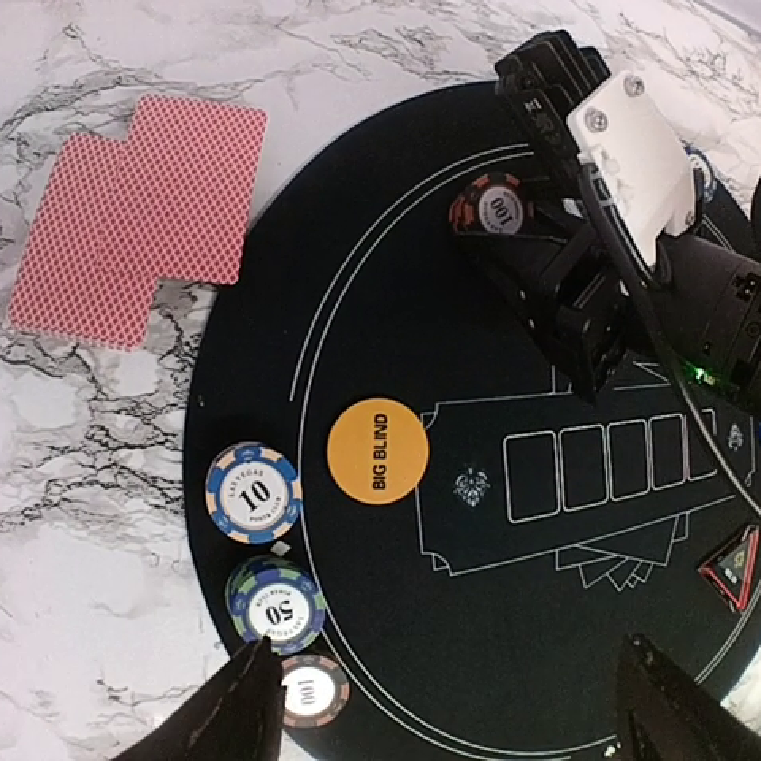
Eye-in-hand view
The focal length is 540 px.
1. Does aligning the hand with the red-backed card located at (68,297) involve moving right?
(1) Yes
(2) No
2
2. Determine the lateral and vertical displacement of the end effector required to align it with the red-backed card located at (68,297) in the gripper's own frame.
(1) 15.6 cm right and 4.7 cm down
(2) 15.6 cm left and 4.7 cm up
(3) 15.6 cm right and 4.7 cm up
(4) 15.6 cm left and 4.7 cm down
2
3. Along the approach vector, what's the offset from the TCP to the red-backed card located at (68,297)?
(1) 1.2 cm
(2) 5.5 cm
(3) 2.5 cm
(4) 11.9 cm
4
